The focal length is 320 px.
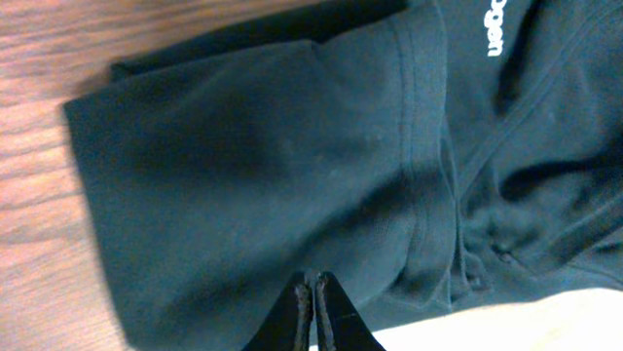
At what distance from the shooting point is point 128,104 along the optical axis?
0.144 m

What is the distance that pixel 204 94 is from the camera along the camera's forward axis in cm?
14.8

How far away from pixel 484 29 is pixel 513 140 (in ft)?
0.209

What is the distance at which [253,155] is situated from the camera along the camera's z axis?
5.80 inches

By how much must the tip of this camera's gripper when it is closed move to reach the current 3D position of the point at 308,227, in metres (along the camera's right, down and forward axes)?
(-0.002, -0.009, 0.057)

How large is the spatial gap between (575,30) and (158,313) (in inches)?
10.38

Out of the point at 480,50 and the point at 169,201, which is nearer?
the point at 169,201

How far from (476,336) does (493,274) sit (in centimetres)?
6.8

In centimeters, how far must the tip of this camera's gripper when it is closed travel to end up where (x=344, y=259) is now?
6.0

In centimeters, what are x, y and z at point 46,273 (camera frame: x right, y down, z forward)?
(-13.7, 5.0, 16.0)

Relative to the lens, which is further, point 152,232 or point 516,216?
point 516,216

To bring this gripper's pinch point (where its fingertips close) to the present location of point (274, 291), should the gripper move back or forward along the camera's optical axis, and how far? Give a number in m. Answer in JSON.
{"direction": "forward", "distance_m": 0.055}

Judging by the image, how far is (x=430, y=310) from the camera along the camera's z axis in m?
0.198

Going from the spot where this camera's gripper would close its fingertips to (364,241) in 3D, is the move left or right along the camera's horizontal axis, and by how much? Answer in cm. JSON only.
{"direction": "right", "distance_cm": 2.5}

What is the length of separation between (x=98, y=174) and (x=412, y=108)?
150 millimetres

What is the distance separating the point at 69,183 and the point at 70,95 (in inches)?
1.70

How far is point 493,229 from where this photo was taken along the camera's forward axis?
0.594 feet

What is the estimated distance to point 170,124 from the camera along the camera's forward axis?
0.145 meters

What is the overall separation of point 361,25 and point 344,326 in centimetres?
15.8

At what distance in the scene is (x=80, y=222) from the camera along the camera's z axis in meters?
0.159

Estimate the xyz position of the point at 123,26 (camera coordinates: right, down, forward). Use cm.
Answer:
(-9.1, -7.1, 14.9)

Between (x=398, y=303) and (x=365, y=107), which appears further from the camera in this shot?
(x=398, y=303)

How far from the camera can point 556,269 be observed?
0.177 m

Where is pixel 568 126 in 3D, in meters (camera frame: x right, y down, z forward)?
(0.145, -0.028, 0.178)

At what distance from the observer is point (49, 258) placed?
0.521 ft
